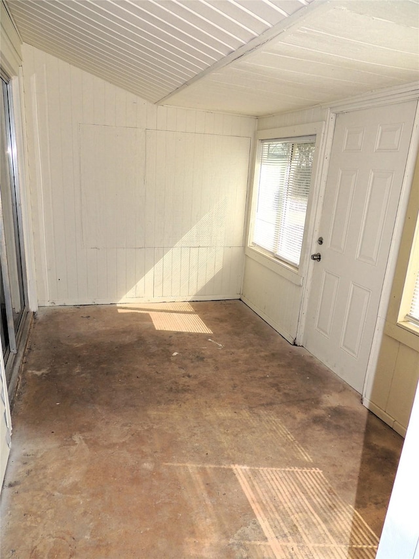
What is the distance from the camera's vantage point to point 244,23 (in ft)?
6.20

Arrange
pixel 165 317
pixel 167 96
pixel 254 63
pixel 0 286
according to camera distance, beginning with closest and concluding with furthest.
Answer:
pixel 254 63
pixel 0 286
pixel 167 96
pixel 165 317

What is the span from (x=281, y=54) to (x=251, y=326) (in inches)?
118

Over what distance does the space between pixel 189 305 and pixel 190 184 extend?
1.54 m

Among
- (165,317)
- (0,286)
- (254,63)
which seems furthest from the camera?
(165,317)

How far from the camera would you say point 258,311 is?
4.90 metres

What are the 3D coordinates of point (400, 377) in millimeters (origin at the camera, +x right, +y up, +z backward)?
(1349, -692, -2750)

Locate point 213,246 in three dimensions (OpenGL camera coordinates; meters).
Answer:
(0.06, 0.43, -5.18)

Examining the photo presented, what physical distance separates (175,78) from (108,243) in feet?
6.96

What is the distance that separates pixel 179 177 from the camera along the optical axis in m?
4.77

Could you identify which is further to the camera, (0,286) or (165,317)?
(165,317)

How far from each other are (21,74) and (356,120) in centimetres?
326

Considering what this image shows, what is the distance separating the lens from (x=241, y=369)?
354cm

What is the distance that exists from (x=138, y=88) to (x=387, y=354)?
3.42 metres

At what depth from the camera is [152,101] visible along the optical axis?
4367 mm

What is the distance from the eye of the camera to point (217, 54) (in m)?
2.41

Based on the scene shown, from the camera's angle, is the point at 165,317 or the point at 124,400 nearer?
the point at 124,400

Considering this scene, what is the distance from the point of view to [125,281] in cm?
490

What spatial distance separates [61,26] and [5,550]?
3.43 metres

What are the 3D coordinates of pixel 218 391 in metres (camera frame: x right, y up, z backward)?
(0.08, -0.90, -3.15)

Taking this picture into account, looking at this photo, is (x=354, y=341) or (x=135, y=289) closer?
(x=354, y=341)

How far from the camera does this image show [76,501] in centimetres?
206

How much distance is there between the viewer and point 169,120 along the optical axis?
457cm
